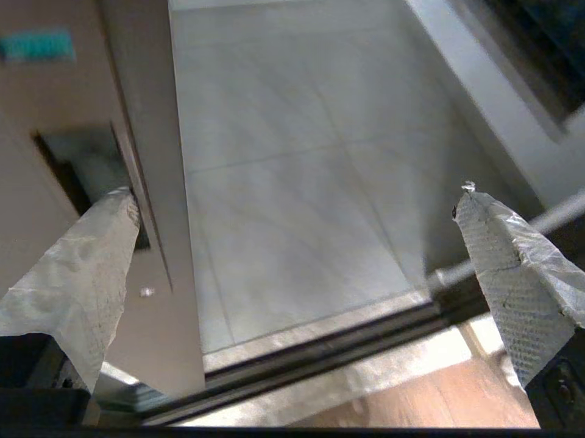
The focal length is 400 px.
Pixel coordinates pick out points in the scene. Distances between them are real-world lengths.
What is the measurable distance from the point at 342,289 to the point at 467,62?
1.06 metres

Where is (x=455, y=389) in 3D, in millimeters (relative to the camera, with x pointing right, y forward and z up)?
(471, 1163, -498)

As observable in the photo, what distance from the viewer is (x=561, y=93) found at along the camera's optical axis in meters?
1.34

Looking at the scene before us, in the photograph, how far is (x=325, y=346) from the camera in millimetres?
1156

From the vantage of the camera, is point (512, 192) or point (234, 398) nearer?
point (234, 398)

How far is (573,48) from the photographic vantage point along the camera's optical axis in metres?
1.36

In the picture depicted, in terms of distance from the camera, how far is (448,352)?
1201mm

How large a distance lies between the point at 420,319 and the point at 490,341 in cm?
19.6

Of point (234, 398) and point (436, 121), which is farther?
point (436, 121)

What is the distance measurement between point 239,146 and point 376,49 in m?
0.80

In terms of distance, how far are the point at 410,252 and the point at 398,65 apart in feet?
2.78

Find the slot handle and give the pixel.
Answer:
(86,160)

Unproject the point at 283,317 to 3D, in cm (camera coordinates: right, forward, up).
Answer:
(-3.0, 117.6, -29.5)

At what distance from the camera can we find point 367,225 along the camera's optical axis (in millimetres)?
1361

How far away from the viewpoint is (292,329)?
1.17 meters

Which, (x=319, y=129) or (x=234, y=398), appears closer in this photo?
(x=234, y=398)

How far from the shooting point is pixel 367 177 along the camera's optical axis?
1441 mm

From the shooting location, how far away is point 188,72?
1491 mm
